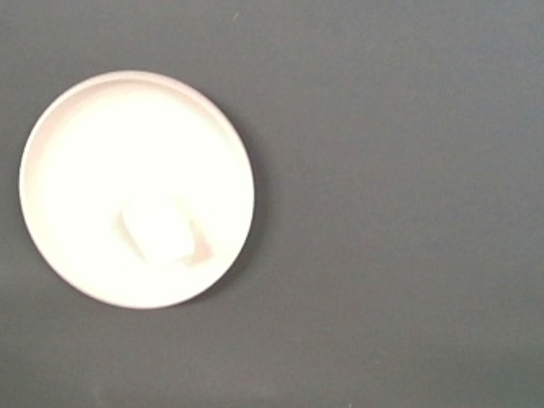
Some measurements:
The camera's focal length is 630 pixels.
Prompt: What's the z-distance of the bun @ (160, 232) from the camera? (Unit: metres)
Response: Around 0.518 metres

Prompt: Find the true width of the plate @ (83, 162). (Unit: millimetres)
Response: Around 198 millimetres

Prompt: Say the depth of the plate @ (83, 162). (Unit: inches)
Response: Around 21.2 inches

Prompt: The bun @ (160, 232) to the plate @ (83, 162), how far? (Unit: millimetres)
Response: Around 92 millimetres

